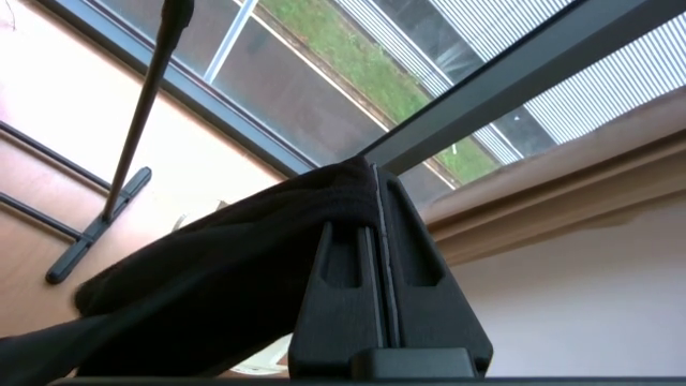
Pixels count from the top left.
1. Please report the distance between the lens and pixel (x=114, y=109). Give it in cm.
Somewhere near 107.8 cm.
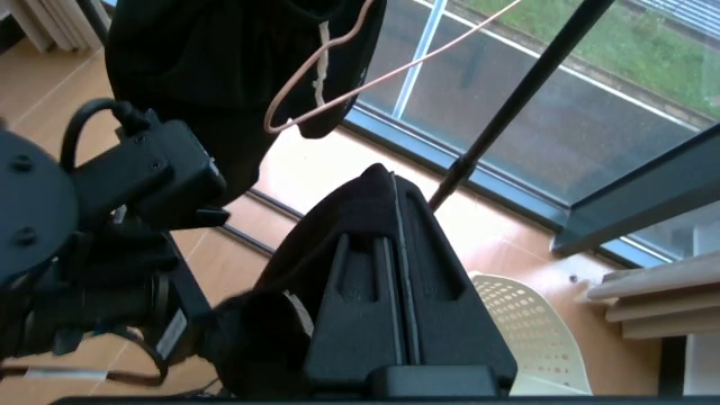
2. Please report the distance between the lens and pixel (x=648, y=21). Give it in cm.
Somewhere near 83.5 cm.
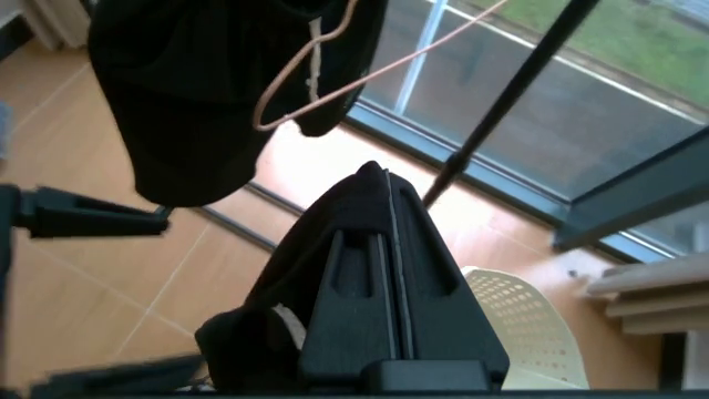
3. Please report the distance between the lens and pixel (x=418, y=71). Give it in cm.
Somewhere near 121.1 cm.
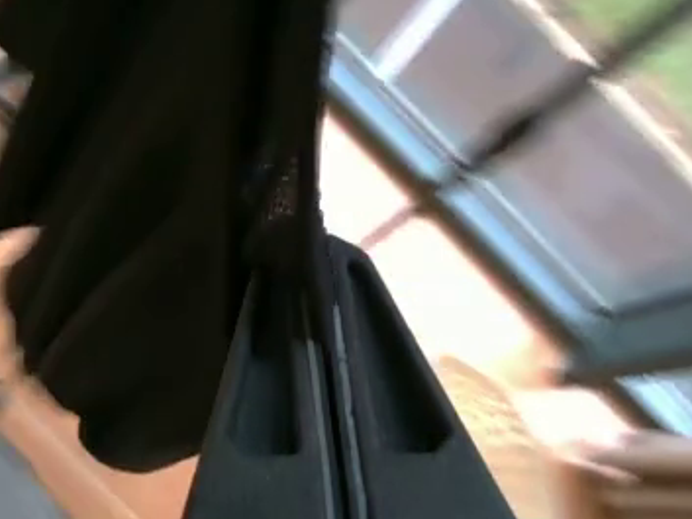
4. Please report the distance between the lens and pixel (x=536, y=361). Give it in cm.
Somewhere near 152.1 cm.
